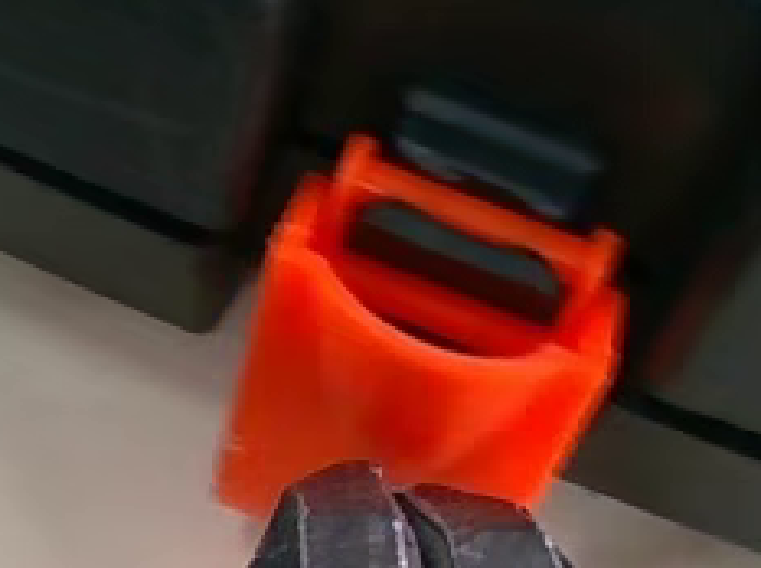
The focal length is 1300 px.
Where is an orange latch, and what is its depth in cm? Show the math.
Position in the image: (422, 337)
Endpoints: (257, 314), (607, 394)
Size in the image = √((607 − 257)² + (394 − 314)²) = 359 px
Physical size ≈ 2.6 cm
Depth = focal length × physical size ÷ size in the image = 1300 × 2.6 ÷ 359 = 9.4 cm
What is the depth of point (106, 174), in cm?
10.4
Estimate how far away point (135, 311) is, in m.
0.139
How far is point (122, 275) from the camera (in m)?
0.129
